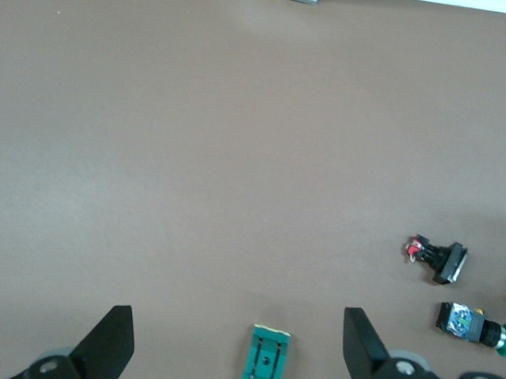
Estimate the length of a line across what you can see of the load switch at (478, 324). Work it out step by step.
True size: about 3.3 cm
Endpoints: (472, 341), (483, 315)
Size in the image = sqrt((483 - 472)^2 + (341 - 315)^2) = 28 px
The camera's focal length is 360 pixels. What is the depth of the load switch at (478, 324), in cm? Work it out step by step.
Distance = focal length * true size / size in the image = 360 * 3.3 / 28 = 42.4 cm
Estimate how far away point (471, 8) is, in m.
0.56
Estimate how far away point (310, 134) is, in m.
0.51
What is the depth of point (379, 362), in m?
0.11
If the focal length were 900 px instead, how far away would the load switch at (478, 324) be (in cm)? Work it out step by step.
Distance = focal length * true size / size in the image = 900 * 3.3 / 28 = 106.1 cm
